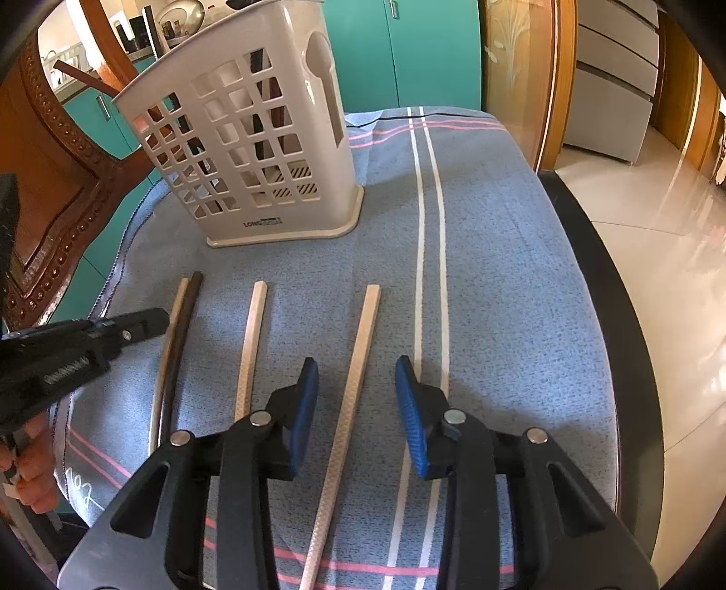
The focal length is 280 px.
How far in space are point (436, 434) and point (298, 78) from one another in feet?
0.52

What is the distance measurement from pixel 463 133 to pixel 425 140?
1.55 inches

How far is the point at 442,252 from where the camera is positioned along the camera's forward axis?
0.16 metres

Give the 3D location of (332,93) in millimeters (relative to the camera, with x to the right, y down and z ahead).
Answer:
(-17, -127, 142)

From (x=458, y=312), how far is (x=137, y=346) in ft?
0.76

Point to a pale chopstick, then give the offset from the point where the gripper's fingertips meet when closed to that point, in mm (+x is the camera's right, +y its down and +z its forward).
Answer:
(353, 381), offset (-4, 4, -2)

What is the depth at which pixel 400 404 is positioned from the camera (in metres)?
0.10

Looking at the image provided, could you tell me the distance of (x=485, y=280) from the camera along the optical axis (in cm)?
14.3

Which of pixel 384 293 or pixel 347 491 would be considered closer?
pixel 347 491

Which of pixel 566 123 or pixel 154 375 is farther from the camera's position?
pixel 566 123

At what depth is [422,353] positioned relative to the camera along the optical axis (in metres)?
0.13

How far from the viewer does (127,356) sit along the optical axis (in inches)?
6.41

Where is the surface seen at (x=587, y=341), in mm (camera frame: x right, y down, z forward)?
(110, 22, 100)

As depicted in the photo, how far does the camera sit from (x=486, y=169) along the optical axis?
0.19m

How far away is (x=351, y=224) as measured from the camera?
0.627 ft

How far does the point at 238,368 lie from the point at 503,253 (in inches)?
6.63

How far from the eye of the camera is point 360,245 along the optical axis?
0.595ft

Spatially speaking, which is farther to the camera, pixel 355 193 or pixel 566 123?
pixel 566 123
